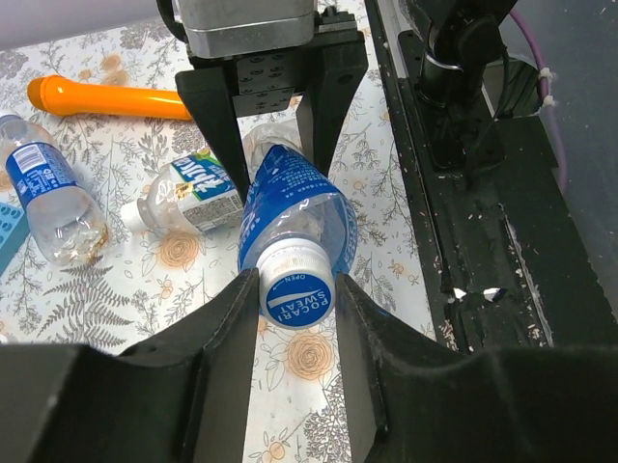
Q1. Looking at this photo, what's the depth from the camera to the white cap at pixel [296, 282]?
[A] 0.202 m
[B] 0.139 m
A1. [B] 0.139 m

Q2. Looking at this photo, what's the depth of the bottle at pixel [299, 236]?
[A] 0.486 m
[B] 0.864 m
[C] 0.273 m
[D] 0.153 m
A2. [D] 0.153 m

